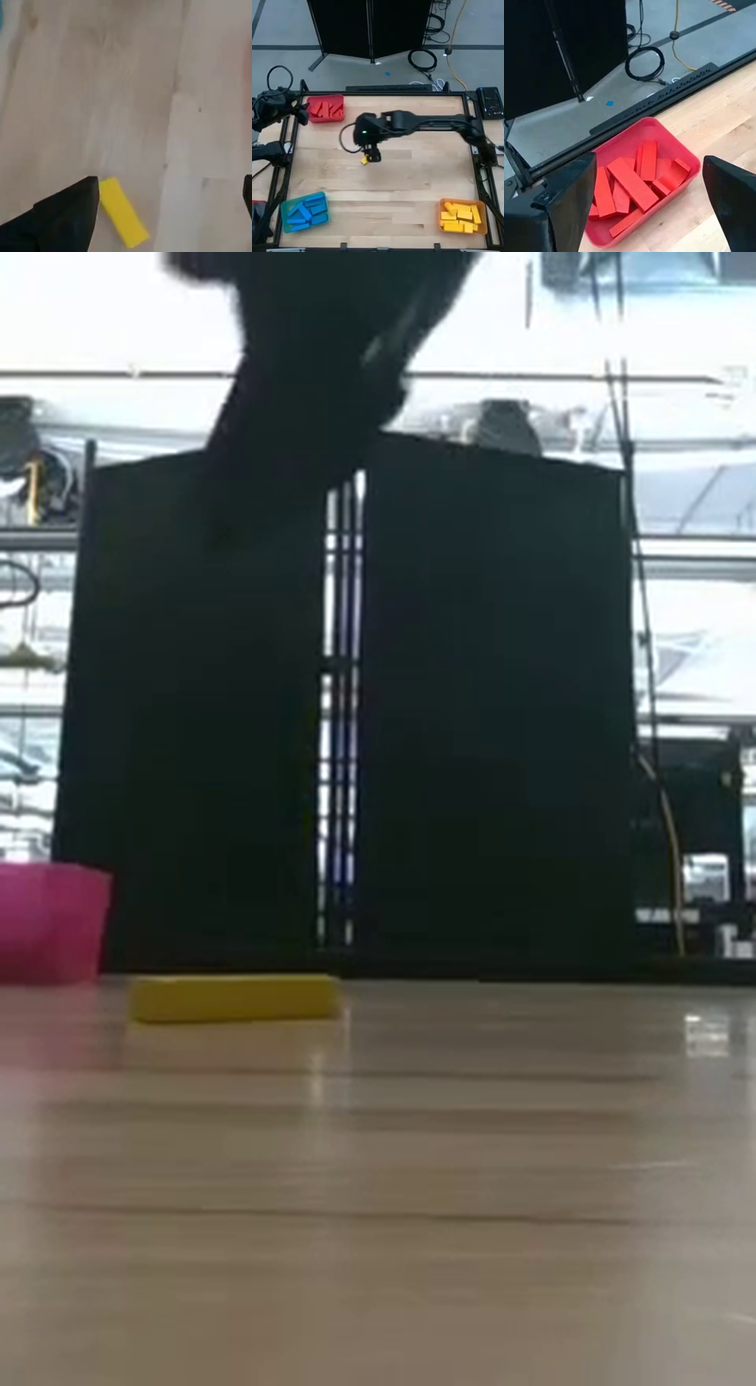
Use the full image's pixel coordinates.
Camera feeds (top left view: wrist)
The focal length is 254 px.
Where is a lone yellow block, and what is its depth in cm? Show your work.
Position in the image: (124, 213)
Edge pixels: (102, 180), (139, 244)
Apparent span = √((139 - 102)² + (244 - 180)²) = 74 px
Real span ≈ 7.7 cm
Depth = focal length · real span / apparent span = 254 · 7.7 / 74 = 26.4 cm
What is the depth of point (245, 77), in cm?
34.0
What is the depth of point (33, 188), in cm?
26.9
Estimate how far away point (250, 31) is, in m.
0.36
